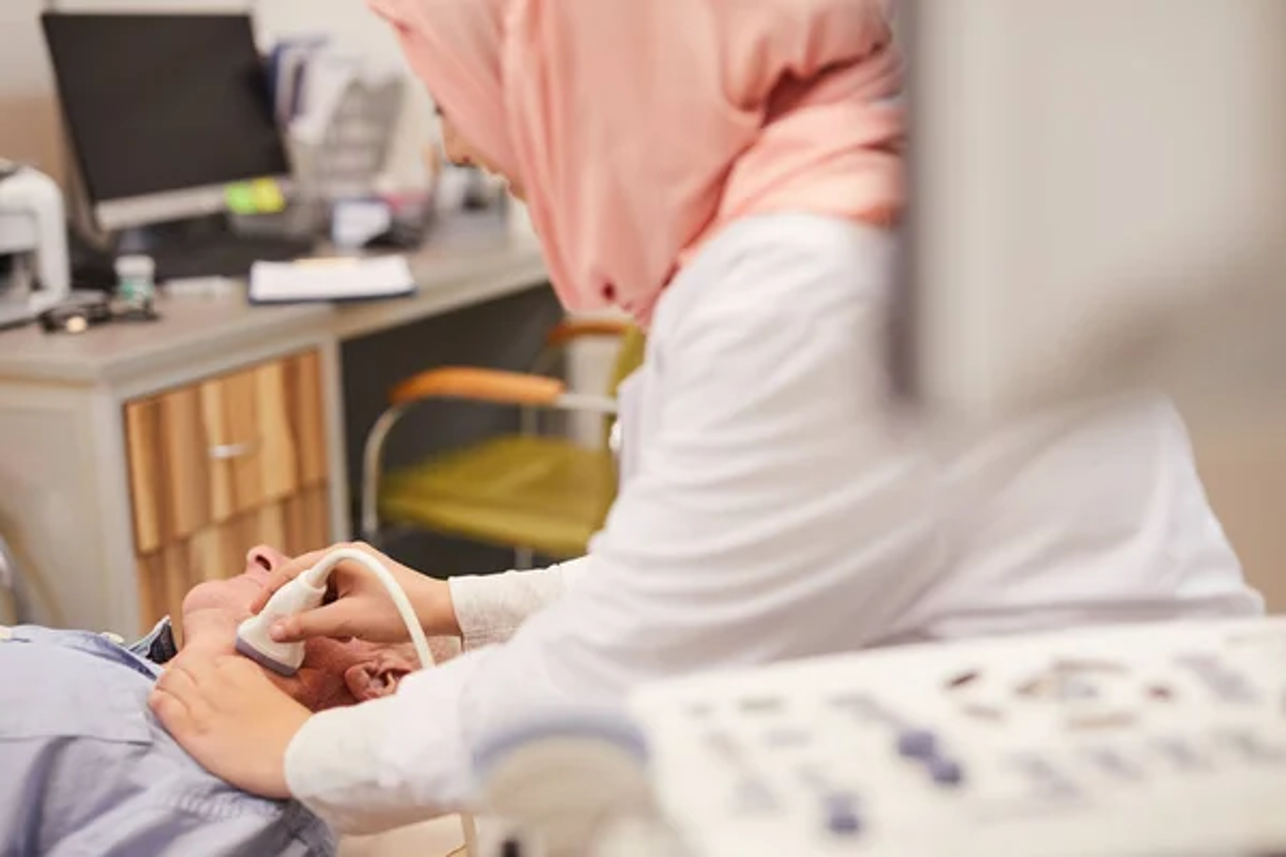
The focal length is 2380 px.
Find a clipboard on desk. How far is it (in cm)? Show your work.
Pixel: (331, 279)
Endpoints: (249, 283), (412, 277)
Apparent size = √((412 - 249)² + (283 - 277)²) = 163 px
Actual size ≈ 30.2 cm
Depth = focal length × actual size / apparent size = 2380 × 30.2 / 163 = 441.0 cm
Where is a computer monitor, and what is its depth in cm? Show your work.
Pixel: (163, 112)
Endpoints: (43, 22), (286, 183)
Apparent size = √((286 - 43)² + (183 - 22)²) = 291 px
Actual size ≈ 57.0 cm
Depth = focal length × actual size / apparent size = 2380 × 57.0 / 291 = 466.2 cm
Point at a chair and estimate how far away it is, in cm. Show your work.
Pixel: (504, 465)
Endpoints: (363, 525), (641, 361)
Apparent size = √((641 - 363)² + (525 - 361)²) = 323 px
Actual size ≈ 62.2 cm
Depth = focal length × actual size / apparent size = 2380 × 62.2 / 323 = 458.3 cm
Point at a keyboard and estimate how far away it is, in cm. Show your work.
Pixel: (223, 256)
Endpoints: (157, 262), (313, 245)
Apparent size = √((313 - 157)² + (262 - 245)²) = 157 px
Actual size ≈ 30.7 cm
Depth = focal length × actual size / apparent size = 2380 × 30.7 / 157 = 465.4 cm
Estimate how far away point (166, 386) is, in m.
3.973
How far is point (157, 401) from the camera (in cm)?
394.7
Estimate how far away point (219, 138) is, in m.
4.814
